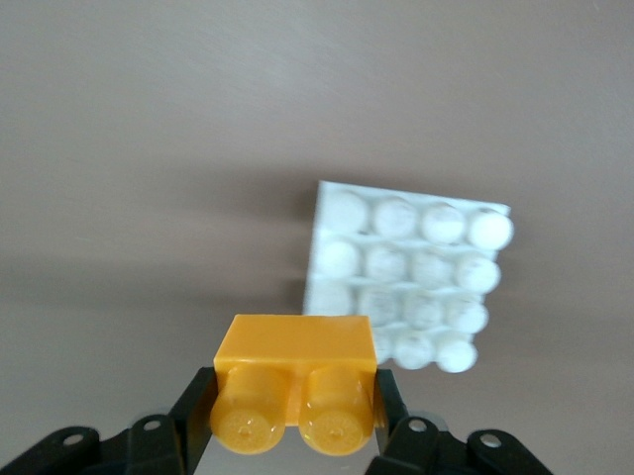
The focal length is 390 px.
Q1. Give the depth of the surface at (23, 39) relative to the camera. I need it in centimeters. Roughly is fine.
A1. 22

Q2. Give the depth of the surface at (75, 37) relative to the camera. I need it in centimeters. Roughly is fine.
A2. 22

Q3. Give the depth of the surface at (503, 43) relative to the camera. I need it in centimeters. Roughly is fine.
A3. 24

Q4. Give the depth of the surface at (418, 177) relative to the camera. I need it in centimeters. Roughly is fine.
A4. 26

